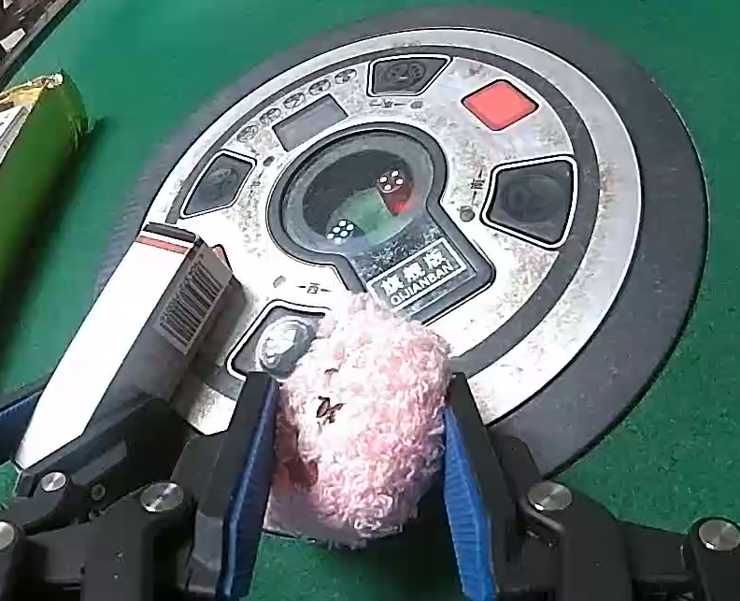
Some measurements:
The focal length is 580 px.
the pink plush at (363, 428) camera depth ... 0.108 meters
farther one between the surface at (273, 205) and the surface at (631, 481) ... The surface at (273, 205)
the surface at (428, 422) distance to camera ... 0.111 meters
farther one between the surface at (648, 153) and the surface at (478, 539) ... The surface at (648, 153)
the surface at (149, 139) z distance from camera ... 0.271 meters
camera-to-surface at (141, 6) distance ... 0.398 meters
